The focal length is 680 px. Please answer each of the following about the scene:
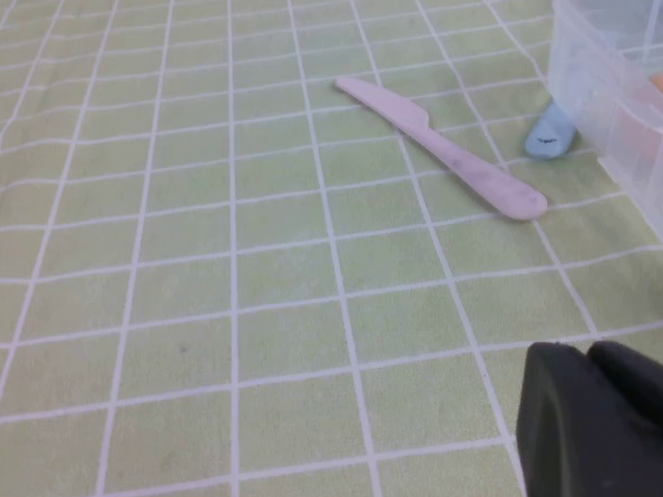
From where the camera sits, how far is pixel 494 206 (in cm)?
33.5

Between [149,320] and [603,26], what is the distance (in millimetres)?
298

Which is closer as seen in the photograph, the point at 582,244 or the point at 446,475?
the point at 446,475

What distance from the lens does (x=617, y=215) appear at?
1.057 feet

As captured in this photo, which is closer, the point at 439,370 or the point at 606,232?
the point at 439,370

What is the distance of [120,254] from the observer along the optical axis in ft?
1.105

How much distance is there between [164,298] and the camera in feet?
1.022

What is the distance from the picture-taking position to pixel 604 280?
0.293 m

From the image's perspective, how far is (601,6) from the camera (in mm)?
381

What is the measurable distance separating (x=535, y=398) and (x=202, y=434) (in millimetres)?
174

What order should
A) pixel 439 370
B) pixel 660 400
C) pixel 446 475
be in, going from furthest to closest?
pixel 439 370 → pixel 446 475 → pixel 660 400

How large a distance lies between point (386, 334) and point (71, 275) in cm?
15.7

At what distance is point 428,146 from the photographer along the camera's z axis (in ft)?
1.233

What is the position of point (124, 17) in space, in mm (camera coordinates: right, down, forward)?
(-171, -191, 561)

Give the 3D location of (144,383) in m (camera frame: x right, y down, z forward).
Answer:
(-0.076, 0.055, 0.276)

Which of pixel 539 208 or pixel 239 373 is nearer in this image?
pixel 239 373

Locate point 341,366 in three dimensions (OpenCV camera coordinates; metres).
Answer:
(0.004, 0.047, 0.273)

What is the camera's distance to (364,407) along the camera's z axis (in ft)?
0.846

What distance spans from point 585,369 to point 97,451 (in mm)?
204

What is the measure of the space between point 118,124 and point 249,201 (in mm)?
129

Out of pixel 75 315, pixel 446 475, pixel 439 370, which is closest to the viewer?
pixel 446 475

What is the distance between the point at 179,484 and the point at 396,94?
0.271m

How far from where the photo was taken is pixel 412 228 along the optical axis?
330 millimetres
